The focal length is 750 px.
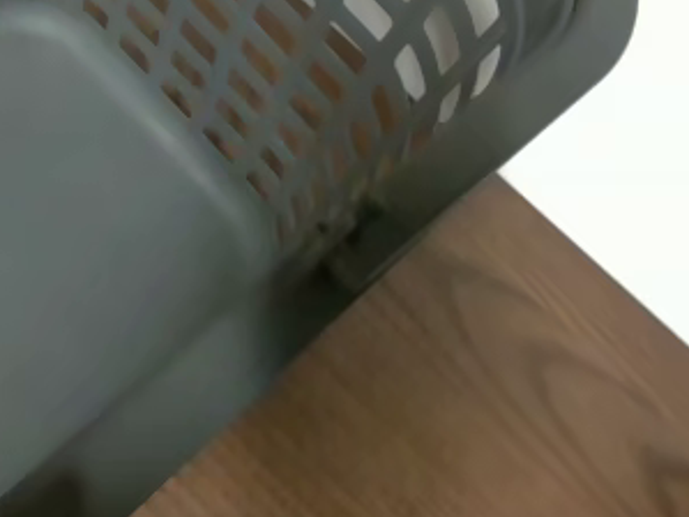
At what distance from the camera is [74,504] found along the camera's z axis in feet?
0.420

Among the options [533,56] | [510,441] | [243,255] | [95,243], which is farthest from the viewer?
[510,441]

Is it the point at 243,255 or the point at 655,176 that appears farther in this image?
the point at 655,176

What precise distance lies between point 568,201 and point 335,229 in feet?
1.370

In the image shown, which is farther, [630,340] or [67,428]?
[630,340]

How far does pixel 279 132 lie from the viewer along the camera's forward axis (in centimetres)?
37.8

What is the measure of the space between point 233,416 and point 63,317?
25.4 centimetres

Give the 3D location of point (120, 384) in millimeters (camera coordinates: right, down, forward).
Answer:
(-112, 63, 369)

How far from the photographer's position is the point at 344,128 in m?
0.347

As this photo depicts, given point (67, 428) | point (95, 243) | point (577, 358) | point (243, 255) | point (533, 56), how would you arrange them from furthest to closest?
point (577, 358) > point (243, 255) > point (95, 243) > point (67, 428) > point (533, 56)

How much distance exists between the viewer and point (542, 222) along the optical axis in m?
0.564

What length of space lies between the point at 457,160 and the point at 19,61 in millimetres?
312

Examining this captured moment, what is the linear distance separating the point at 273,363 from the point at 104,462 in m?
0.038

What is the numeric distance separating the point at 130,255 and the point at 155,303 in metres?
0.029

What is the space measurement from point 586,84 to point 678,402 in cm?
40.1

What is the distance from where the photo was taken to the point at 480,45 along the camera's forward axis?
0.265 meters

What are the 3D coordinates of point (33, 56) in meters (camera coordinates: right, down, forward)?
(-0.171, -0.110, 0.413)

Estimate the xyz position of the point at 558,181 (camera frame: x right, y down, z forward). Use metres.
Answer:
(0.152, -0.054, 0.542)

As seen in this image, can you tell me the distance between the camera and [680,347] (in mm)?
561

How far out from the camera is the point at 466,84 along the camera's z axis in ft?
0.884

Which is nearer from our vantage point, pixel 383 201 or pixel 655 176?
pixel 383 201

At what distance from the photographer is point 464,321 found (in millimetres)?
503

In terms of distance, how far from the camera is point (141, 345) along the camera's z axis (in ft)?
1.247
